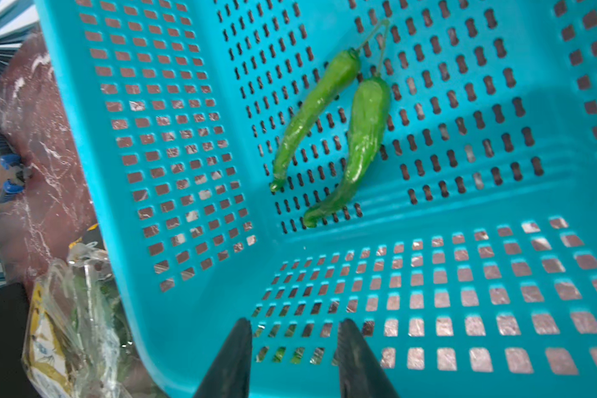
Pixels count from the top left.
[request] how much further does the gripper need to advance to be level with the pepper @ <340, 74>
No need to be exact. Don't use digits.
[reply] five inches
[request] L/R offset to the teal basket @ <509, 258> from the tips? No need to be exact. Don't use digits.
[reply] right by four inches
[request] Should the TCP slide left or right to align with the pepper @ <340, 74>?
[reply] right
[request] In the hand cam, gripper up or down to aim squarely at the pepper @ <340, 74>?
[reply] up
